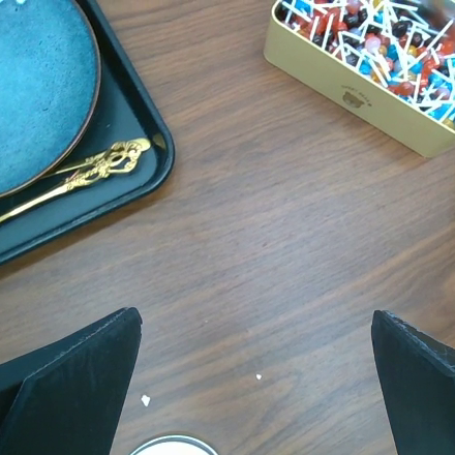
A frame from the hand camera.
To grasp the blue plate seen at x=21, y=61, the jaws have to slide left.
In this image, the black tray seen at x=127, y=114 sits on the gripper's left.
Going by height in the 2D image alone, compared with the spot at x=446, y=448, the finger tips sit higher.
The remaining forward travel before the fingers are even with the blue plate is 9.7 in.
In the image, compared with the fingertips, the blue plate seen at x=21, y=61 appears higher.
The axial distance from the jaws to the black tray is 9.0 in.
